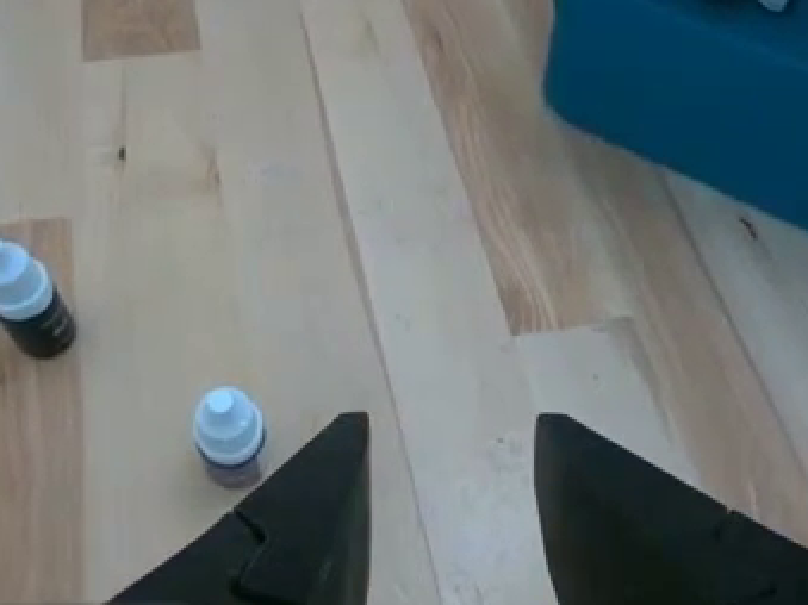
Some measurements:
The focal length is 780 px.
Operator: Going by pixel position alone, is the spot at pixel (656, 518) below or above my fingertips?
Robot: below
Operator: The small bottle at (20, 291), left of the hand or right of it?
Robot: left
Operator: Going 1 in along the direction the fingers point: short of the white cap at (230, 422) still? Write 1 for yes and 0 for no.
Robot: 1
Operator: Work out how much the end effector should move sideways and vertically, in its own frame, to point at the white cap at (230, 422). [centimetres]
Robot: 4.7 cm to the left; 3.8 cm down
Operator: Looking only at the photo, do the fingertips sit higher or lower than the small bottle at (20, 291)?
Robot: lower
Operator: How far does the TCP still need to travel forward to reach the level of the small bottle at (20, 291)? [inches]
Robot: 4.2 in
